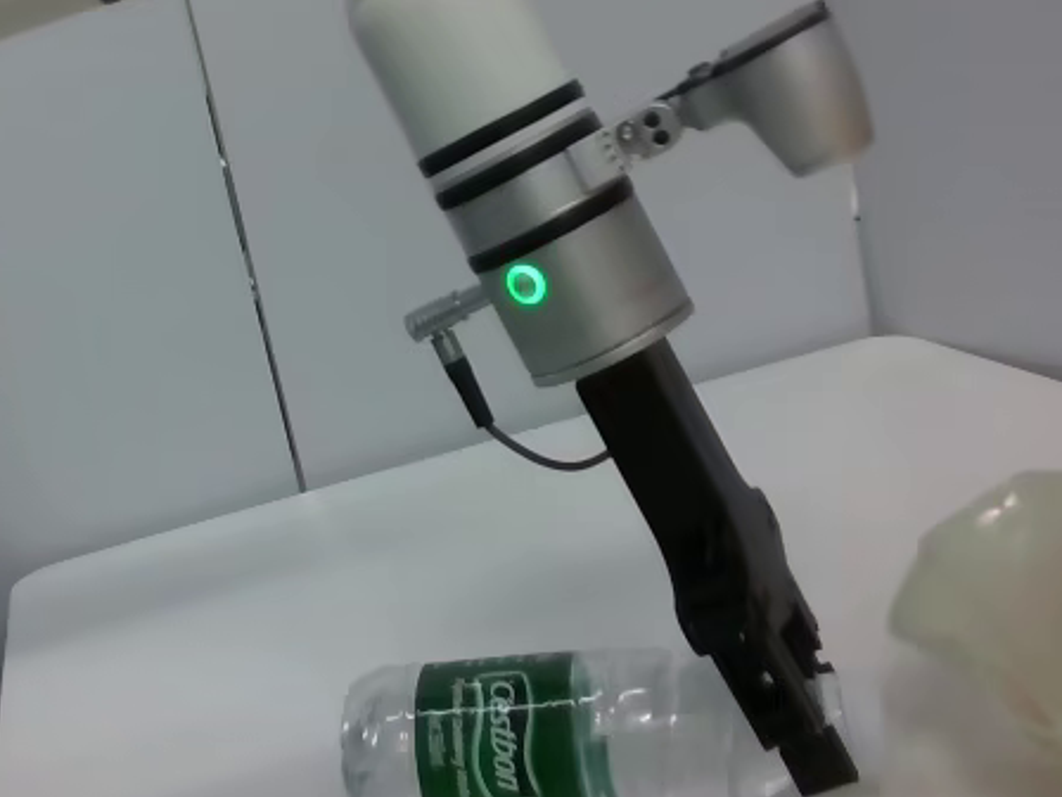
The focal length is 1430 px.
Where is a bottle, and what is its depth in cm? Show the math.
Pixel: (612, 746)
Endpoints: (342, 761), (754, 739)
Size in the image = sqrt((754 - 342)^2 + (761 - 739)^2) = 413 px
True size: about 14.2 cm
Distance from the camera = focal length * true size / size in the image = 1430 * 14.2 / 413 = 49.2 cm
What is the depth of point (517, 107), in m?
0.436
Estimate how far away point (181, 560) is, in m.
0.859
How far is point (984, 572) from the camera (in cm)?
52.4
